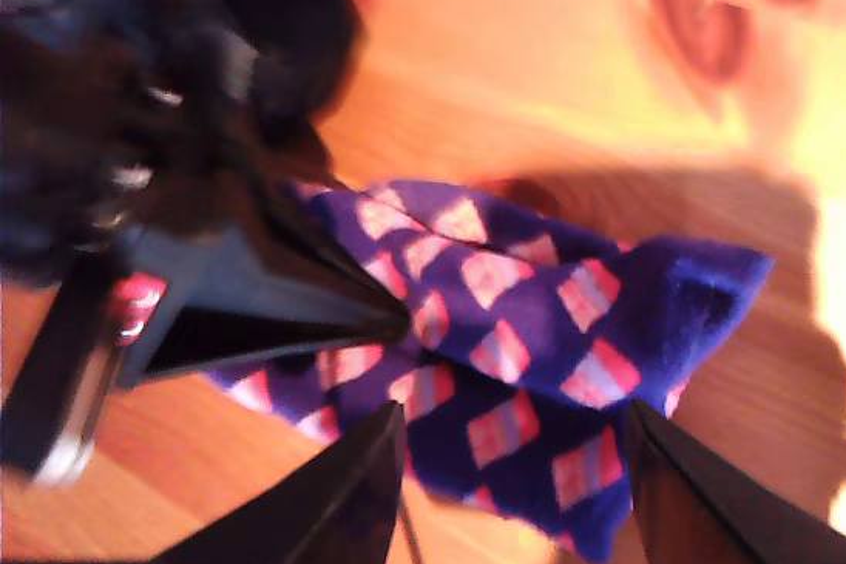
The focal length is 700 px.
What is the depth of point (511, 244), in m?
0.217
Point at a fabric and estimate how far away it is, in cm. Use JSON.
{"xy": [547, 322], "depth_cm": 19.4}
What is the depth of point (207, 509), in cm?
26.5
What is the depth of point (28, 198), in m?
0.158
